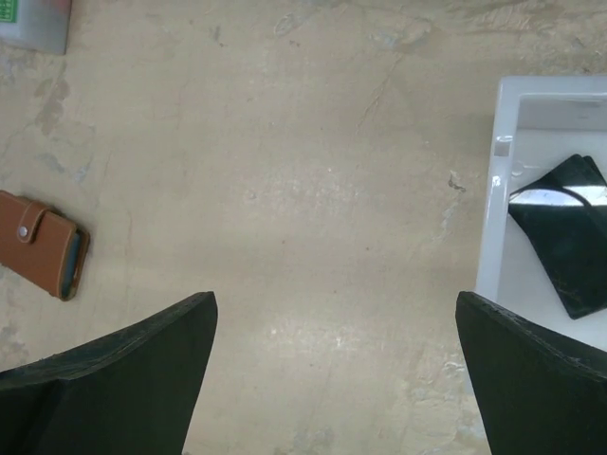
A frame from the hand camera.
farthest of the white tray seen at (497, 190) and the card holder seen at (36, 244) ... the card holder
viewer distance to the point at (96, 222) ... 40.6cm
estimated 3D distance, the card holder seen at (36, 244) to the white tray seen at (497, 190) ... 41.1cm
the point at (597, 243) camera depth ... 23.5cm
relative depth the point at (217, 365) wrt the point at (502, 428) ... 25.8cm
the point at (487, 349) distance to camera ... 11.1cm
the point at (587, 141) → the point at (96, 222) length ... 40.9cm
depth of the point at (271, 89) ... 32.6cm
